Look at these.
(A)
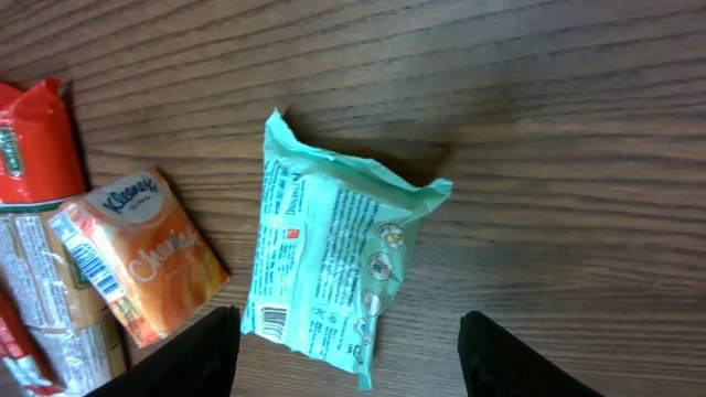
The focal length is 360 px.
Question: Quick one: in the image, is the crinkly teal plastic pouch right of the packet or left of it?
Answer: Right.

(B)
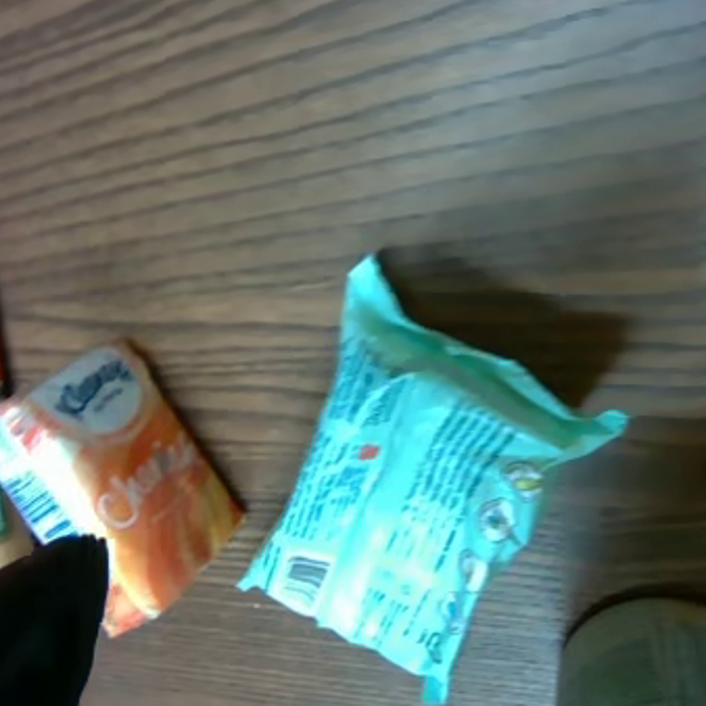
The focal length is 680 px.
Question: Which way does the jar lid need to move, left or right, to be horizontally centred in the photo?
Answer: Left.

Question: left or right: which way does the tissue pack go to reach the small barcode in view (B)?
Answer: Right.

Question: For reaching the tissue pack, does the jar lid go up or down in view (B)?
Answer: Up.

